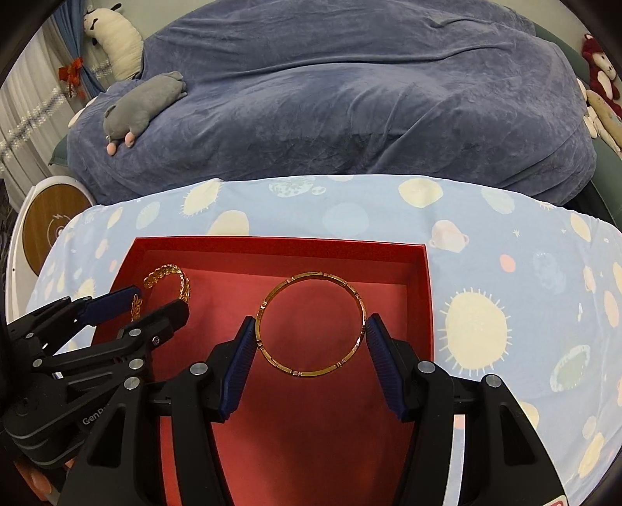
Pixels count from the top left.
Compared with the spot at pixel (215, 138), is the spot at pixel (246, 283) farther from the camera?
no
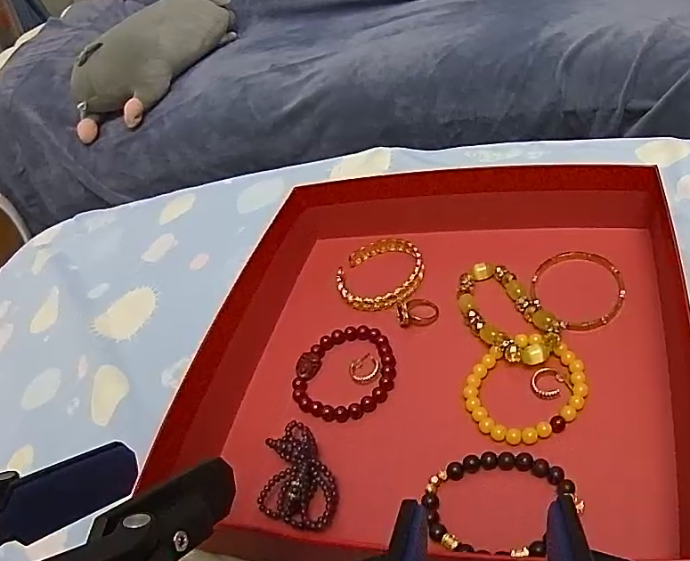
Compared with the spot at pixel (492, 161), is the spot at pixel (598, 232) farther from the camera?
no
